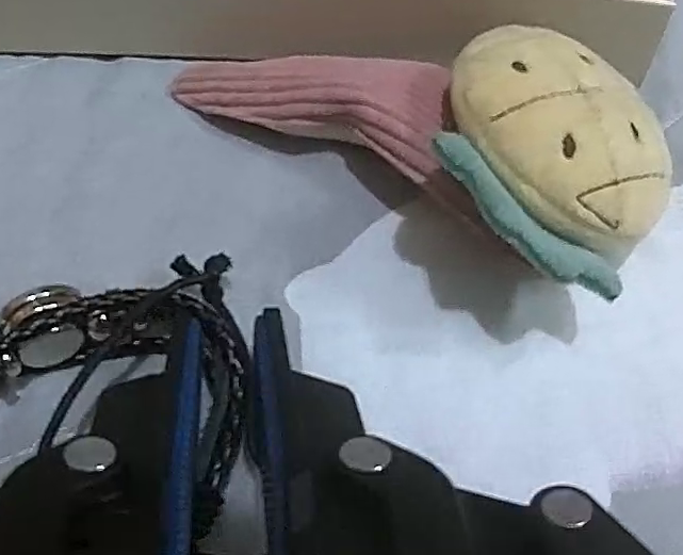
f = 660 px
Do you think pixel x=669, y=141 or pixel x=69, y=368 is closer to the camera? Tell me briefly.
Pixel x=69, y=368, it seems.
In this picture, how far from the camera is pixel x=601, y=1? Answer in a sentence.
Pixel x=601, y=1 sits about 16.2 cm away.
Work out how far pixel x=508, y=210 is from the camera's viewpoint. Tell me briefly.
13.1 cm.
